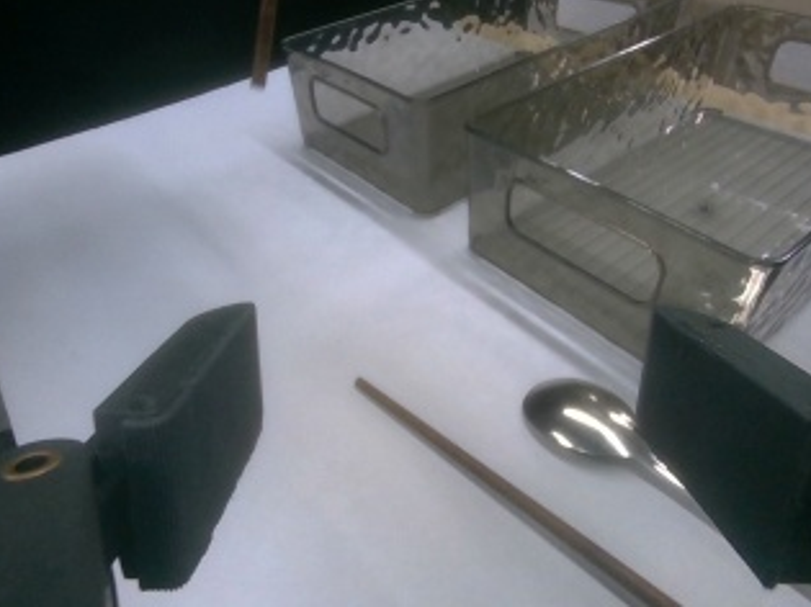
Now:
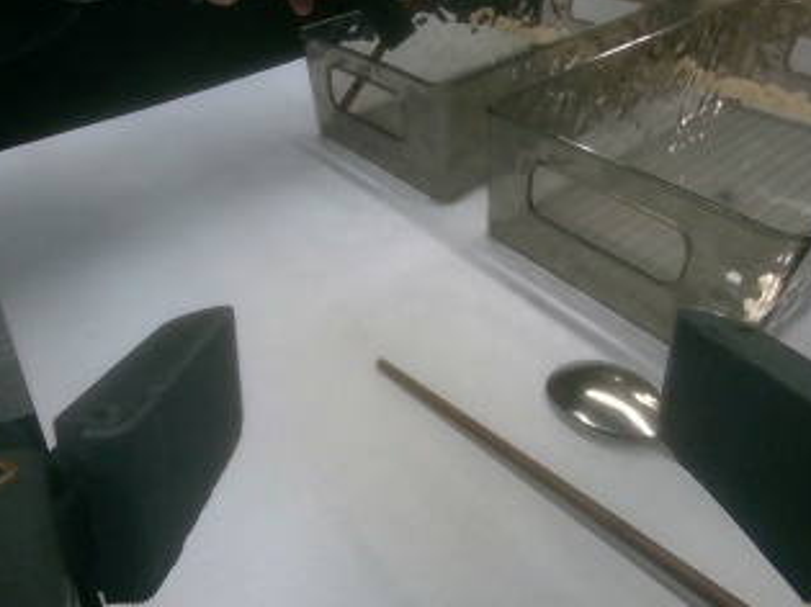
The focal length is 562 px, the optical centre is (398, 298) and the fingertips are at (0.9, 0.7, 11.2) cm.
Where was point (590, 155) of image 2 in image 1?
[567, 175]
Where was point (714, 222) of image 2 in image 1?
[685, 245]
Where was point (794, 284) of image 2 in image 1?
[765, 305]
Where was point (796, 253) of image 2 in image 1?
[766, 277]
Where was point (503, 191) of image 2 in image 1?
[482, 207]
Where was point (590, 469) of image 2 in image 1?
[563, 490]
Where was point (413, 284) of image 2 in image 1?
[393, 300]
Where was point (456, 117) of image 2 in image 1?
[437, 131]
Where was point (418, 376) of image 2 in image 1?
[396, 396]
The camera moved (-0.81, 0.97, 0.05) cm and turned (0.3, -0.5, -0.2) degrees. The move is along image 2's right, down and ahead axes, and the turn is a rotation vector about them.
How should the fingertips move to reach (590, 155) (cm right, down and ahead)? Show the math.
In image 1: (567, 175)
Lens distortion: small
Without the rotation = (567, 175) rotated by (-0.3, 0.5, 0.2) degrees = (573, 178)
Parallax in y = 178 - 155 = 23 px
Pixels from centre = 178 - 298 = -120 px
Depth = (focal length · move down - pixels from centre · move ahead) / parallax = (562 · 0.97 - (-120) · 0.05) / 23 = (545.14 - (-6)) / 23 = 551.14 / 23 = 24.0 cm
Right of the camera = (x - centre x) · depth / focal length = (590 - 398) · 24.0 / 562 = 8.2 cm
Down from the camera = (y - centre y) · depth / focal length = (155 - 298) · 24.0 / 562 = -6.1 cm
Offset = (right, down, depth) - fingertips = (8.2, -6.1, 24.0) - (0.9, 0.7, 11.2) = (7.3, -6.8, 12.8) cm
If I closed now, would that point be between the fingertips? no
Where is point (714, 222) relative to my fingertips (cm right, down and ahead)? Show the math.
In image 1: (685, 245)
Lens distortion: small
Without the rotation = (685, 245) rotated by (-0.3, 0.5, 0.2) degrees = (691, 249)
Parallax in y = 249 - 222 = 27 px
Pixels from centre = 249 - 298 = -49 px
Depth = (focal length · move down - pixels from centre · move ahead) / parallax = (562 · 0.97 - (-49) · 0.05) / 27 = (545.14 - (-2.45)) / 27 = 547.59 / 27 = 20.3 cm
Right of the camera = (x - centre x) · depth / focal length = (714 - 398) · 20.3 / 562 = 11.4 cm
Down from the camera = (y - centre y) · depth / focal length = (222 - 298) · 20.3 / 562 = -2.7 cm
Offset = (right, down, depth) - fingertips = (11.4, -2.7, 20.3) - (0.9, 0.7, 11.2) = (10.5, -3.4, 9.1) cm
If I closed now, would that point be between the fingertips? no
